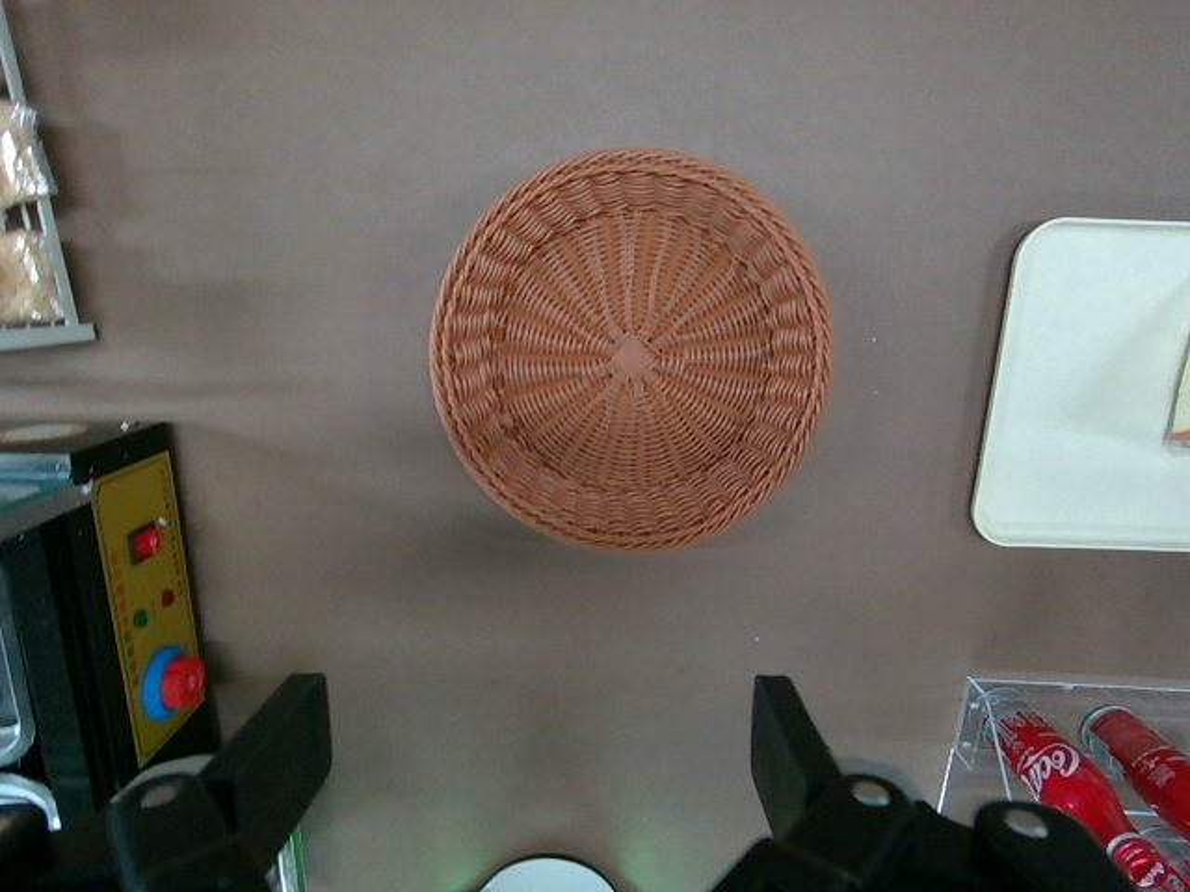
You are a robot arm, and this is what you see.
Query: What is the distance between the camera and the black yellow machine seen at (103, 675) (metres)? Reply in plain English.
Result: I'd estimate 0.510 m.
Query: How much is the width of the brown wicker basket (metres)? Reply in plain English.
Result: About 0.289 m.
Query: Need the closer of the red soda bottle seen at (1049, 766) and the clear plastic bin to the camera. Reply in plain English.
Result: It looks like the red soda bottle is nearer.
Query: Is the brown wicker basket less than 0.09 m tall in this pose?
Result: yes
